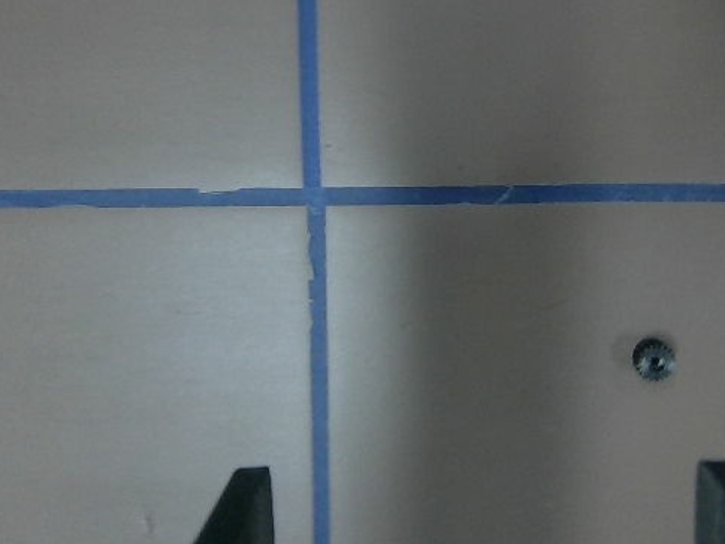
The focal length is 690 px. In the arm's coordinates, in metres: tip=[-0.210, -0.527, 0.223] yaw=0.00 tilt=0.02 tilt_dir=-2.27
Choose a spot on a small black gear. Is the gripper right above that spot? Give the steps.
Small black gear: at (655, 360)
Where the gripper would land: (455, 280)
Error right in the image ~ 0.110 m
Error up in the image ~ -0.046 m
Image right, in the arm's axes = (cos(yaw), sin(yaw)) = (cos(0.00), sin(0.00)) = (1.000, 0.000)
Image up, in the arm's axes = (-sin(yaw), cos(yaw)) = (0.000, 1.000)
Move = error right * image right + error up * image up = 0.110 * (1.000, 0.000) + (-0.046) * (0.000, 1.000) = (0.110, -0.046) m
Target = tip + move = (-0.210, -0.527) + (0.110, -0.046) = (-0.100, -0.573) m
Distance to move = sqrt(0.110**2 + (-0.046)**2) = 0.119 m
Lined up (within 0.02 m)? 0.119 >= 0.02, so no
